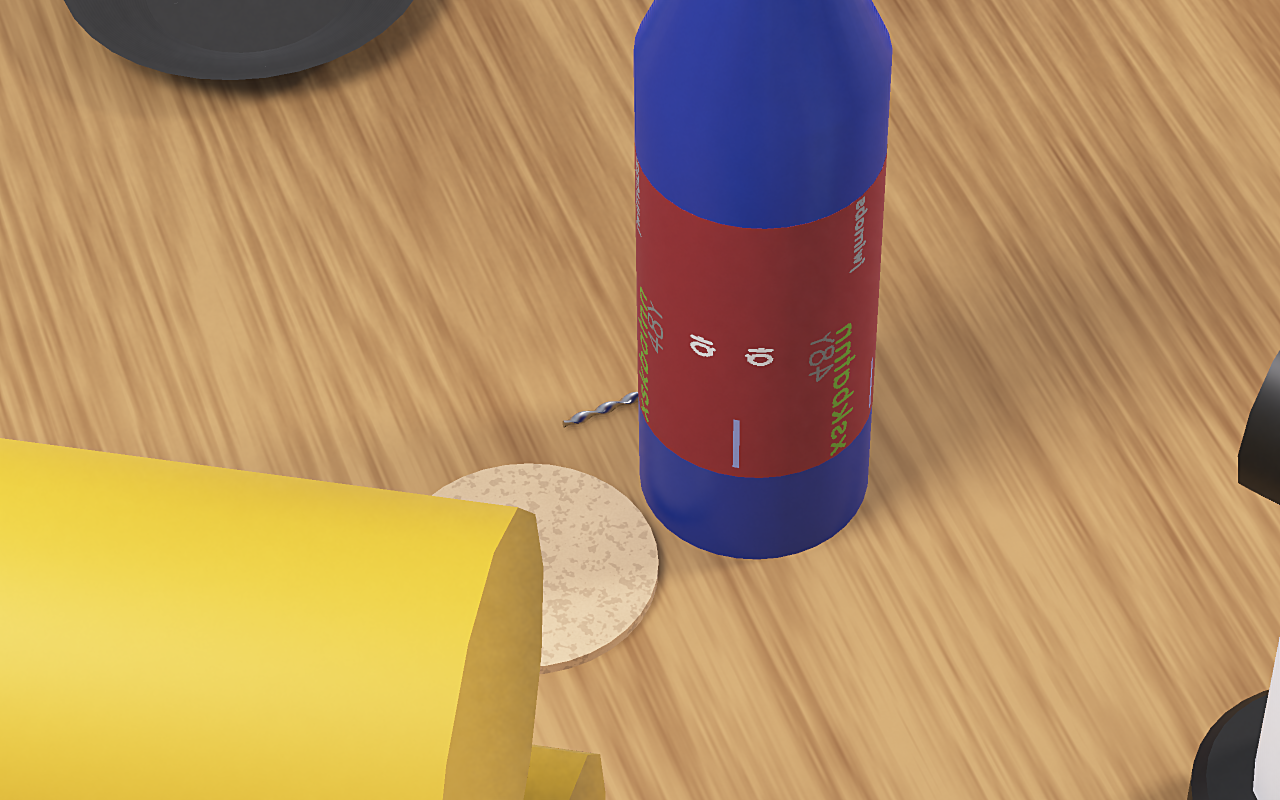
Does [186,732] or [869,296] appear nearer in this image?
[186,732]

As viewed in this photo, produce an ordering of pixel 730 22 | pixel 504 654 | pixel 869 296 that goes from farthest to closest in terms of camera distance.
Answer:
pixel 869 296 → pixel 730 22 → pixel 504 654

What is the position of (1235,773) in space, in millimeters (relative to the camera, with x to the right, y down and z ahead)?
(176, 110, 1035)

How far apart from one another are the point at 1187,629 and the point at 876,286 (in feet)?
0.50

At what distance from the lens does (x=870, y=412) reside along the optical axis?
113.1 centimetres

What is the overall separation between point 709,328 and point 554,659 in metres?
0.12

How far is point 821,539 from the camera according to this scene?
114.2 cm

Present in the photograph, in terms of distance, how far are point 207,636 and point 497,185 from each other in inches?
23.11

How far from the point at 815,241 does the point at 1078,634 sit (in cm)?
16.9

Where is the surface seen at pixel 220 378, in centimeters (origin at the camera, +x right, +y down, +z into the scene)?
(-14.3, -0.7, 119.6)

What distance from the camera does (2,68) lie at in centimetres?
130.5

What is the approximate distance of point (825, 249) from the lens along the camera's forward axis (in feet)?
3.42

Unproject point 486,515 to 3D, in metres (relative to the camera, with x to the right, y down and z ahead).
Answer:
(-0.031, 0.024, 0.715)

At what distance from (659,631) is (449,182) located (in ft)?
0.72

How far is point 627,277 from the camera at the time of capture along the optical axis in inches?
48.33

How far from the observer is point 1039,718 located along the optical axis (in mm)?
1094

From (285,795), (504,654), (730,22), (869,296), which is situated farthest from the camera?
(869,296)

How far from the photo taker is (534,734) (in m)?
1.09

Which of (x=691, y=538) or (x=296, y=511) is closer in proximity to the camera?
(x=296, y=511)

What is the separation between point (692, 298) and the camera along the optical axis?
1060 millimetres

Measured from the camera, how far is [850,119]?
101.0cm

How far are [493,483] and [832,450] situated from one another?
0.12 meters

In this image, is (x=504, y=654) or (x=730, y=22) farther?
(x=730, y=22)
